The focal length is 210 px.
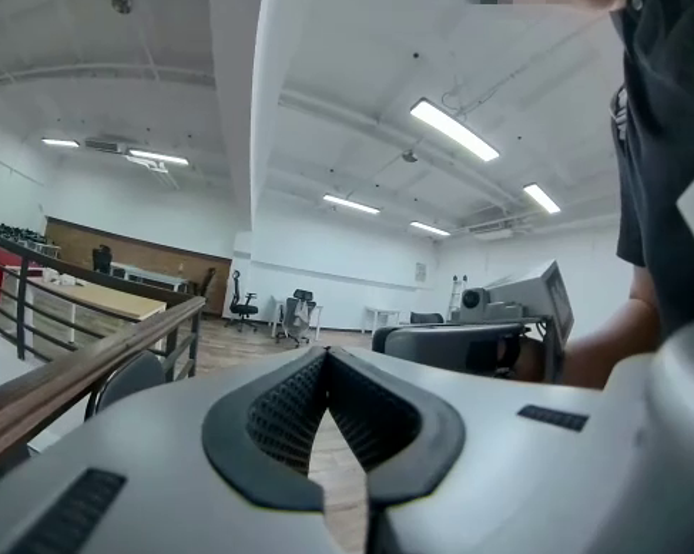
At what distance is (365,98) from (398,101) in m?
0.419

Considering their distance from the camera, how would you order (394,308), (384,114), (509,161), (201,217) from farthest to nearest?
(394,308), (201,217), (509,161), (384,114)

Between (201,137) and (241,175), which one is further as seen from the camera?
(201,137)

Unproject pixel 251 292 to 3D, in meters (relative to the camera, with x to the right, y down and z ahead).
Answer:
(-2.176, 0.401, 4.661)

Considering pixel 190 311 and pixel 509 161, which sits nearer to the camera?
pixel 190 311

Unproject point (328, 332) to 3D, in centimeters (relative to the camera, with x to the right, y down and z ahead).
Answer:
(-44.9, 140.2, 536.6)

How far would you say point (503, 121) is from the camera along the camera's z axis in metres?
2.107

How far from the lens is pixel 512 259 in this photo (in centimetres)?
452.9

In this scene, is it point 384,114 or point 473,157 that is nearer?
point 384,114

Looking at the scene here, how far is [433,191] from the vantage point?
4235 millimetres

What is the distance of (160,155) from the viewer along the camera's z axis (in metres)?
2.440

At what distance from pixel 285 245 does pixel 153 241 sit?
3.111 m

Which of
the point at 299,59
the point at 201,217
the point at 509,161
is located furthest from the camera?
the point at 201,217

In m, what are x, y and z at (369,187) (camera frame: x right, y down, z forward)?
(0.521, -1.927, 4.378)

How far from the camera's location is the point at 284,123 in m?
2.590

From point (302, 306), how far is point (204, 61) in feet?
12.258

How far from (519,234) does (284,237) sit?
5629mm

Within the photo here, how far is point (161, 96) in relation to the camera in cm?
169.2

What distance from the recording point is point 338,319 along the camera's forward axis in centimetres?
558.1

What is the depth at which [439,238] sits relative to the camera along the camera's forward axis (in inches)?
253.09

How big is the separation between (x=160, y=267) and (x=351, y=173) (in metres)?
4.645

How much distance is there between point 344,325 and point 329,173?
3.768 metres

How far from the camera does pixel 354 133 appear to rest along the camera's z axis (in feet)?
8.461
